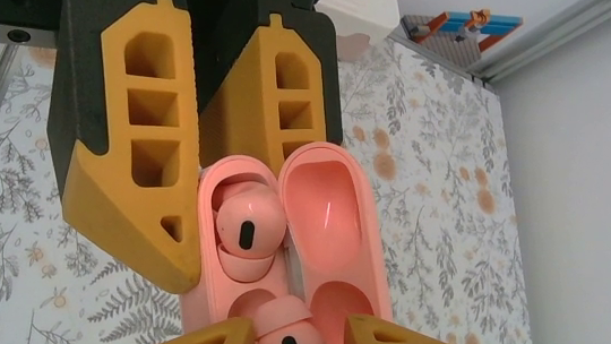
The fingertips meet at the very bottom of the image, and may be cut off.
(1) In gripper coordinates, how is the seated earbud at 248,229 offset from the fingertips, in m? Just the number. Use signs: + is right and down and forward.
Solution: (-0.011, -0.020, 0.011)
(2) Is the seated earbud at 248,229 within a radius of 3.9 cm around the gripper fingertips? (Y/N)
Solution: Y
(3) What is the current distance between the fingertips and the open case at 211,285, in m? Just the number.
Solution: 0.022
